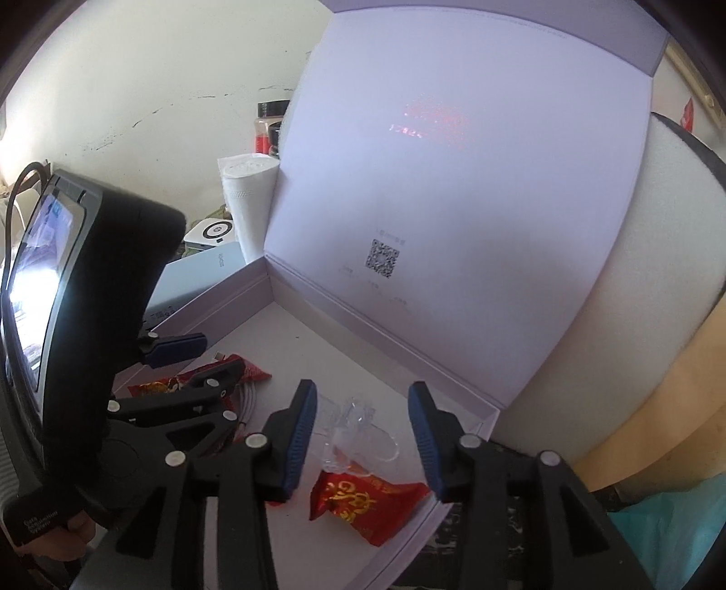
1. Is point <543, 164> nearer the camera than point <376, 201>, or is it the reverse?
Of point <543, 164> and point <376, 201>, the shallower in depth is point <543, 164>.
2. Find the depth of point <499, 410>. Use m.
Point <499, 410> is at a depth of 0.148 m.
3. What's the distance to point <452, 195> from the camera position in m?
By my estimate, point <452, 195> is 0.128 m from the camera.
